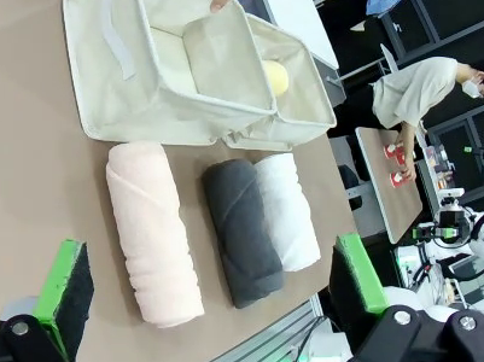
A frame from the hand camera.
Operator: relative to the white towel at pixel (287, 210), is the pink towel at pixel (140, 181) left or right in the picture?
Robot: Left
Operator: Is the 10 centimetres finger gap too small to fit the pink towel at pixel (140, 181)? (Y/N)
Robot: N
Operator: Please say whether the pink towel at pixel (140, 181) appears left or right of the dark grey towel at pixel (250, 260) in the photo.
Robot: Left
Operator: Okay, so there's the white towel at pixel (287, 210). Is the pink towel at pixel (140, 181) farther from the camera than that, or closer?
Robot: Closer
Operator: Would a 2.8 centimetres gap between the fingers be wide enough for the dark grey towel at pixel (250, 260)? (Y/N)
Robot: N
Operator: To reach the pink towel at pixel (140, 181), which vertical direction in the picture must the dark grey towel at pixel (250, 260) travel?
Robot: Up
